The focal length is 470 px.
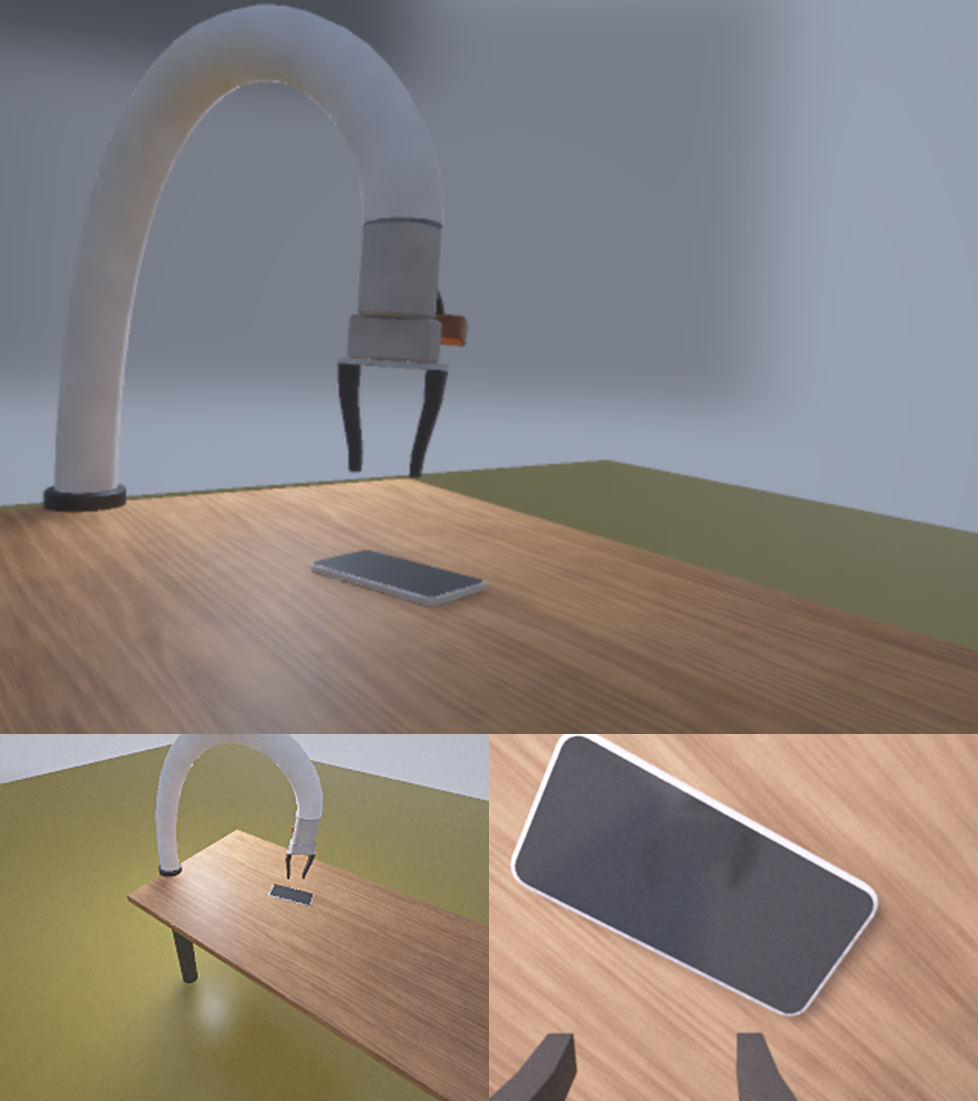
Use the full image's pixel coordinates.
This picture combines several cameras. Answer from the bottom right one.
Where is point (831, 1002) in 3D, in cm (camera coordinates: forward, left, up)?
(23.9, -4.8, -4.2)

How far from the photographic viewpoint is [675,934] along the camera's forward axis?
0.216m

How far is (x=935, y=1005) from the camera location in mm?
241

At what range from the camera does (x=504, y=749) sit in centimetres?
19.3

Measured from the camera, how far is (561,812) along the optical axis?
0.195 metres

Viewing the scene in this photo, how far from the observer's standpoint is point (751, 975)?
224 mm

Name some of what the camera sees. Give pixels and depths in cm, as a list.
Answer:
- phone (688, 876): 20.6 cm

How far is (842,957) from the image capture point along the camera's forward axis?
0.731 feet

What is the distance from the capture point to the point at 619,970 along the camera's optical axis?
0.757 ft

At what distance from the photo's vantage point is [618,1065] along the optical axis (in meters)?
0.251

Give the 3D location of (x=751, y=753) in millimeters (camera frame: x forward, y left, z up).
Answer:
(197, -7, 68)

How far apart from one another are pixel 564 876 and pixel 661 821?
5.0 cm

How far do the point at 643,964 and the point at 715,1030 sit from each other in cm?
5.1
